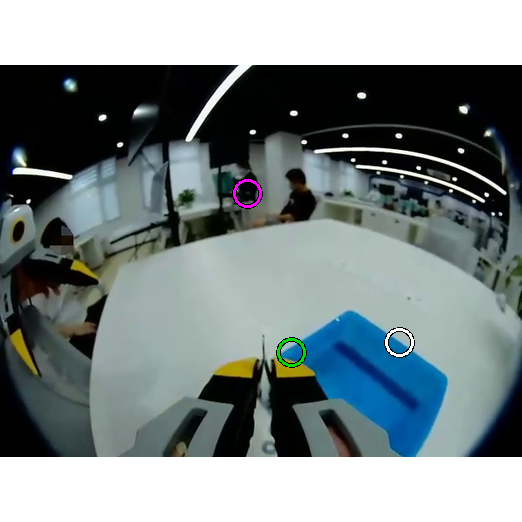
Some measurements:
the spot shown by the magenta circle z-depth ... 212.7 cm.
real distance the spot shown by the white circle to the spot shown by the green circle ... 12.6 cm.
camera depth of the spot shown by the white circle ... 13.7 cm.
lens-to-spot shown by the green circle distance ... 15.4 cm.
